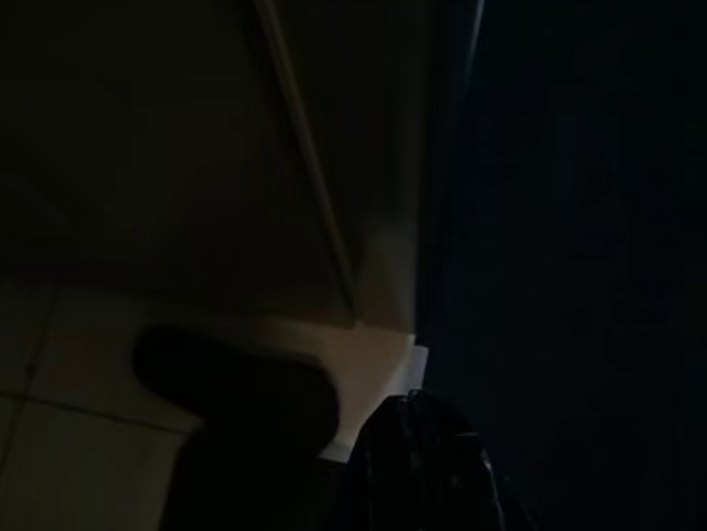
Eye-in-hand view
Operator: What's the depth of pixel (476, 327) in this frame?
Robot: 23.3 inches from the camera.
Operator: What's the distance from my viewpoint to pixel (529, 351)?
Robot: Somewhere near 23.0 inches.
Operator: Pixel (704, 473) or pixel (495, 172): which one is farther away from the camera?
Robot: Pixel (495, 172) is deeper.
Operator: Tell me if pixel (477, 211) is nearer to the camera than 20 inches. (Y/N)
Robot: N
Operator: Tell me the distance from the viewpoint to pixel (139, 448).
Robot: Depth: 23.3 inches.
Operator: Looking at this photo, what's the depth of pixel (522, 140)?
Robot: I'd estimate 25.1 inches.
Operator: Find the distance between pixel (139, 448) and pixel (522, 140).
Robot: Approximately 17.0 inches.
